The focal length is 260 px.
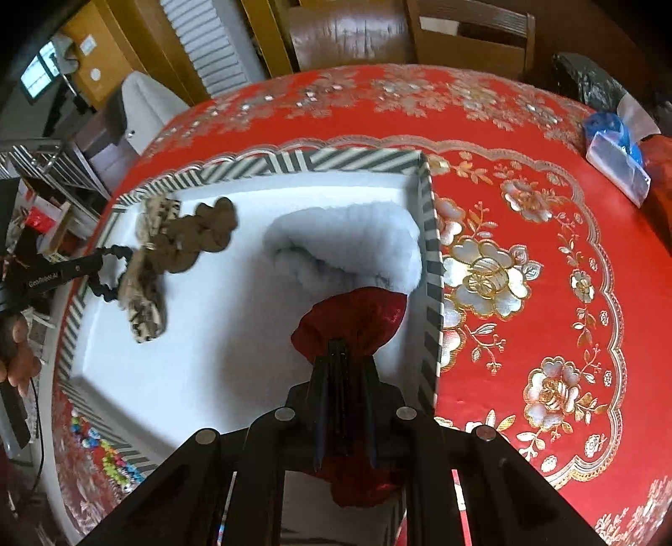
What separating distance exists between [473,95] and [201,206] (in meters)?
0.35

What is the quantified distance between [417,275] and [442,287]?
0.02 m

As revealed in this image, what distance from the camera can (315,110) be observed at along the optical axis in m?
0.25

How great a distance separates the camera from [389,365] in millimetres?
133

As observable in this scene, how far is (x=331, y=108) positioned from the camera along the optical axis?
0.24 meters

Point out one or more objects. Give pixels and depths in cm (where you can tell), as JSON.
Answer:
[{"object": "dark red scrunchie", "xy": [357, 311], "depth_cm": 12.6}, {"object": "fluffy white scrunchie", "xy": [348, 243], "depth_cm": 12.3}, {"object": "blue tissue pack", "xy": [617, 151]}]

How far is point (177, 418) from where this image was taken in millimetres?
141

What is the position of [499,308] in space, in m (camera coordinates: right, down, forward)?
(0.097, 0.006, 0.136)

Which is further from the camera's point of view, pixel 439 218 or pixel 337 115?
pixel 337 115

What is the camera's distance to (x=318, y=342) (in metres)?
0.13

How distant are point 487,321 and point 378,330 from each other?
7.0cm

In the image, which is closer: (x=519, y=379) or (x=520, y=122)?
(x=519, y=379)

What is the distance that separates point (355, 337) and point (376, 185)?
0.11 meters

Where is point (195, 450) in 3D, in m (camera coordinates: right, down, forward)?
(-0.043, 0.045, 0.059)

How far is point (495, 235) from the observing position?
153 millimetres

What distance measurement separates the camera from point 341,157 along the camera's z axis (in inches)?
6.21

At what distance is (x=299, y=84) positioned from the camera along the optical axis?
292mm

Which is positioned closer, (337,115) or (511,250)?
(511,250)
